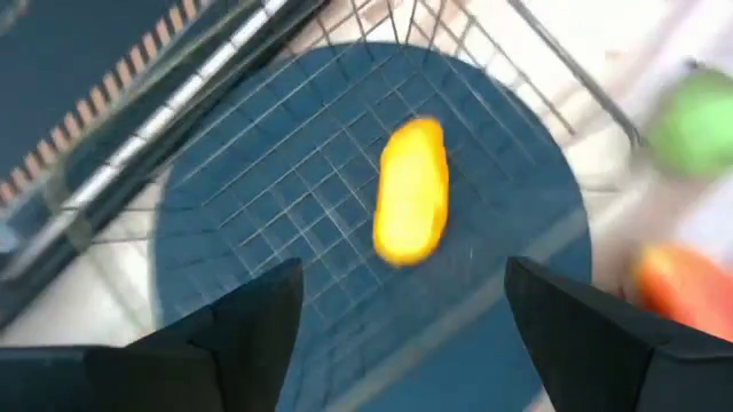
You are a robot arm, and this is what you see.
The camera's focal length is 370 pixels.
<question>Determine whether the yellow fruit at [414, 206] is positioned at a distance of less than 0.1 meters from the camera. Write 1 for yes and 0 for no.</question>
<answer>0</answer>
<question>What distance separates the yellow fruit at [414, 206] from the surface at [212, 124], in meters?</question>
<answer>0.21 meters.</answer>
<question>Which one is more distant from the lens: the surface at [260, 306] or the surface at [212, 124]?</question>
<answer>The surface at [212, 124].</answer>
